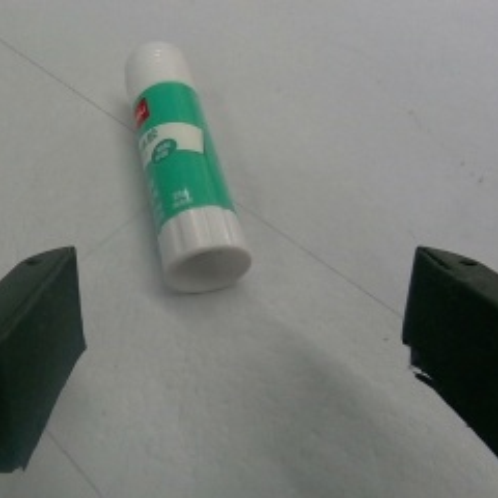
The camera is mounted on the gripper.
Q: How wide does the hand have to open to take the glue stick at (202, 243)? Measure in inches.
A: 0.9 in.
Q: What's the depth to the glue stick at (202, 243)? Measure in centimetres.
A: 12.4 cm.
